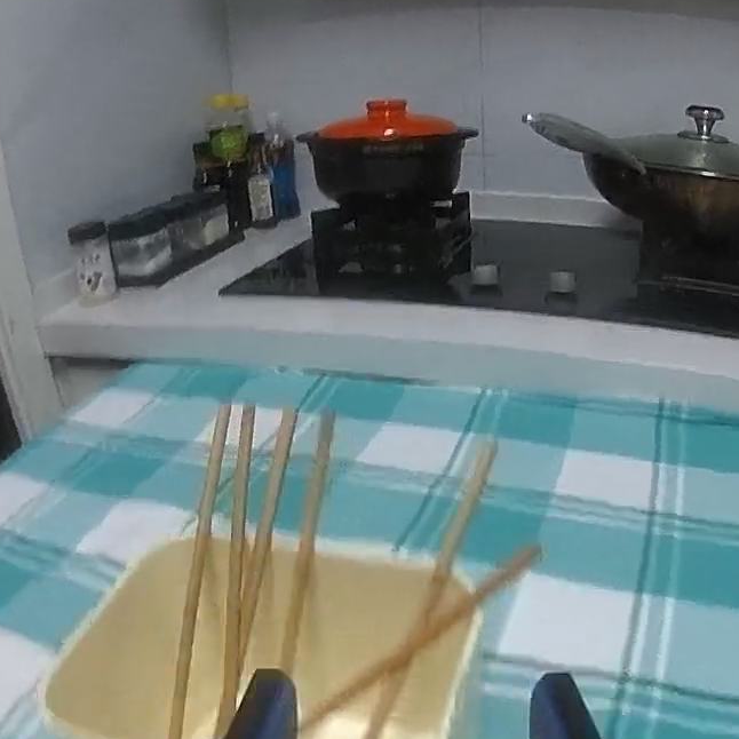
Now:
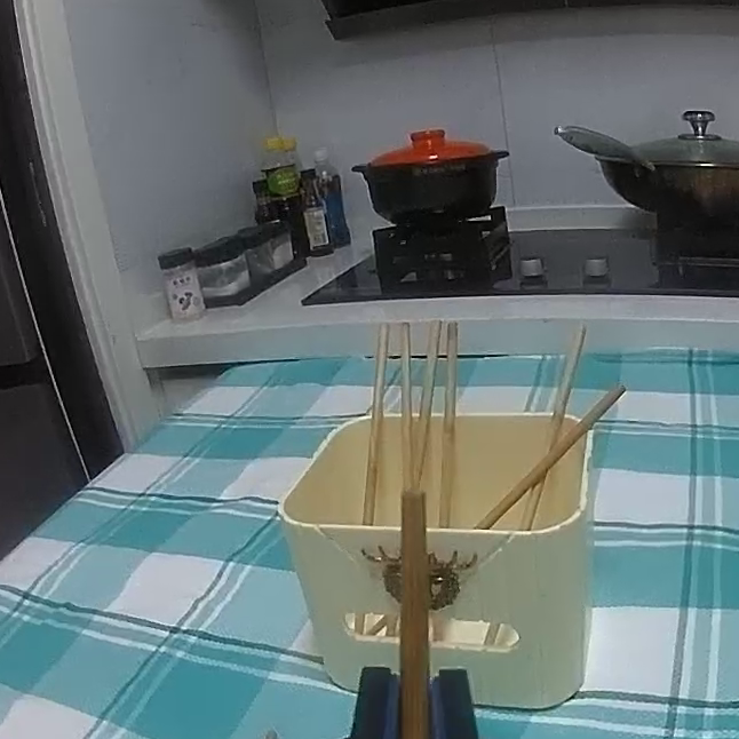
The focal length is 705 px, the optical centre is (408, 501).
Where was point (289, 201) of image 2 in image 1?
[233, 167]
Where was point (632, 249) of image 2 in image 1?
[611, 256]
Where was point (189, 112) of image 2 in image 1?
[125, 65]
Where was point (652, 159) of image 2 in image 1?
[643, 160]
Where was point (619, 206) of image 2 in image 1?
[603, 204]
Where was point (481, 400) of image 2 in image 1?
[395, 449]
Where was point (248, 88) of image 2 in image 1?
[201, 39]
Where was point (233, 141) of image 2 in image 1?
[177, 97]
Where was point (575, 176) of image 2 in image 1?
[556, 164]
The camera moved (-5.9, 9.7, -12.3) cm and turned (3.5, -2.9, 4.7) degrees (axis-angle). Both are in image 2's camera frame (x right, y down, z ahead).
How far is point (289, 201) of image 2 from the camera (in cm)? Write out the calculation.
In image 1: (233, 167)
Lens distortion: too large to triangulate
Depth ~ 125.5 cm
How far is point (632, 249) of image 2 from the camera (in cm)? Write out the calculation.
In image 1: (611, 256)
Lens distortion: too large to triangulate
Depth ~ 102.3 cm
